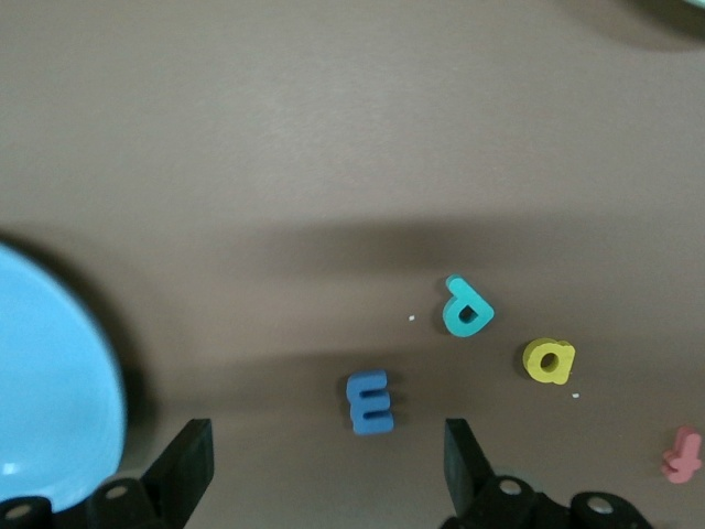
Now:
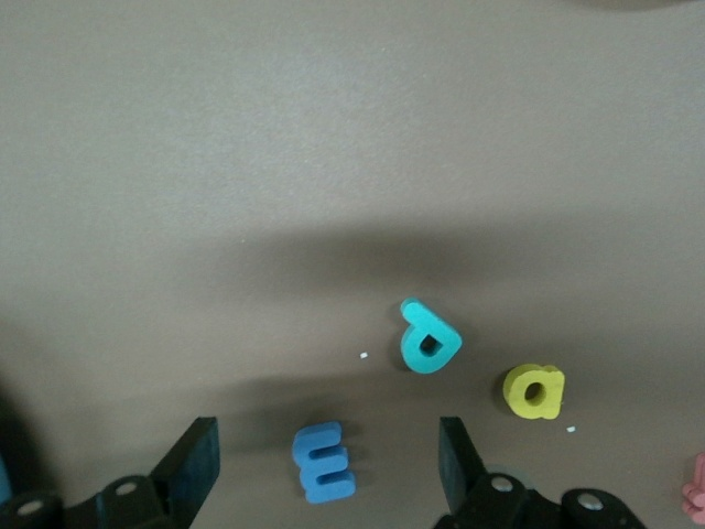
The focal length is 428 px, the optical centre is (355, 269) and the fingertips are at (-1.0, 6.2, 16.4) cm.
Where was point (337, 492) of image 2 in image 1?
[379, 427]
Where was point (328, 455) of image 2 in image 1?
[374, 397]
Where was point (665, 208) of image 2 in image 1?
[676, 219]
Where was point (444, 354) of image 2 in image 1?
[478, 322]
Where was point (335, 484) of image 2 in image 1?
[377, 420]
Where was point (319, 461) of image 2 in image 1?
[367, 400]
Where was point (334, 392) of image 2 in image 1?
[384, 347]
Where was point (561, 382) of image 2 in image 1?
[571, 355]
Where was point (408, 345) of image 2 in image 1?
[449, 313]
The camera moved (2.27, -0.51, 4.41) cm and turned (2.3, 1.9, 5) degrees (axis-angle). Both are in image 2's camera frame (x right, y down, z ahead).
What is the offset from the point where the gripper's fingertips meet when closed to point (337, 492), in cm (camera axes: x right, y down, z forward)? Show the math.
In image 1: (379, 427)
Lens distortion: small
Corrected for the turn = (379, 427) rotated by (-2.3, -1.9, -5) degrees = (380, 444)
Parallax in y = 444 - 492 = -48 px
Pixels from centre = 444 - 269 = 175 px
Depth = (focal length * move down - pixels from centre * move ahead) / parallax = (428 * (-0.51) - 175 * 4.41) / (-48) = (-218.28 - 771.75) / (-48) = -990.03 / (-48) = 20.6 cm
Right of the camera = (x - centre x) * depth / focal length = (337 - 355) * 20.6 / 428 = -0.9 cm
Down from the camera = (y - centre y) * depth / focal length = (492 - 269) * 20.6 / 428 = 10.7 cm
From the fingertips = (right, down, depth) - fingertips = (-0.9, 10.7, 20.6) - (-1.0, 6.2, 16.4) = (0.1, 4.5, 4.2) cm
Would closing now pinch that exact spot? no
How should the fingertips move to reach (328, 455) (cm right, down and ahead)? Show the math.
In image 1: (374, 397)
Lens distortion: small
Corrected for the turn = (374, 397) rotated by (-2.3, -1.9, -5) degrees = (372, 414)
Parallax in x = 372 - 328 = 44 px
Pixels from centre = 372 - 355 = 17 px
Depth = (focal length * move right - pixels from centre * move ahead) / parallax = (428 * 2.27 - 17 * 4.41) / 44 = (971.56 - 74.97) / 44 = 896.59 / 44 = 20.4 cm
Right of the camera = (x - centre x) * depth / focal length = (328 - 355) * 20.4 / 428 = -1.3 cm
Down from the camera = (y - centre y) * depth / focal length = (455 - 269) * 20.4 / 428 = 8.9 cm
From the fingertips = (right, down, depth) - fingertips = (-1.3, 8.9, 20.4) - (-1.0, 6.2, 16.4) = (-0.3, 2.7, 4.0) cm
Would closing now pinch that exact spot? no
